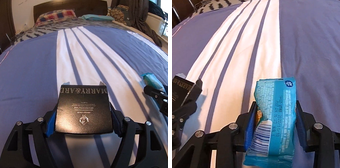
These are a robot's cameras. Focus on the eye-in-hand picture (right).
- Please give distance of the crumpled blue snack wrapper at pixel (274, 122) from the surface at (288, 10).
- 37.2 centimetres
- Tell me the distance from the camera to the crumpled blue snack wrapper at pixel (274, 122).
- 8.9 centimetres
- depth of the surface at (198, 7)
- 118.9 centimetres
- How far is the surface at (288, 10) from where the picture was taken?
- 32.1 centimetres
- How much distance separates the camera from the surface at (270, 150)?
- 7.9 centimetres
- What distance is the surface at (246, 99) from the camera at?
- 15.6 centimetres
